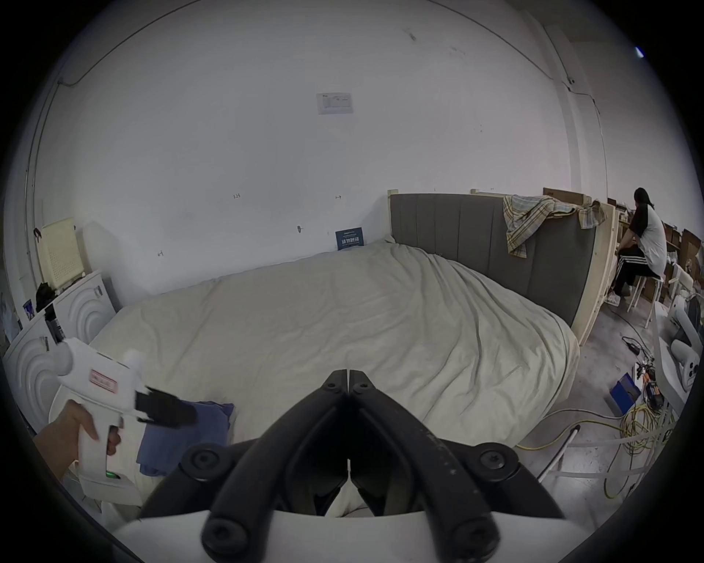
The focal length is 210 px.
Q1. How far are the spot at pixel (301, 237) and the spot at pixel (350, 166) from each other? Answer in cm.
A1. 54.2

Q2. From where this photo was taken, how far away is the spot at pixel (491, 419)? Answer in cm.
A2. 25.3

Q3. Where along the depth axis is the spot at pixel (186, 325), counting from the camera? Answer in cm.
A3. 61.7

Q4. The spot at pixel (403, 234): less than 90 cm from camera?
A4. nope

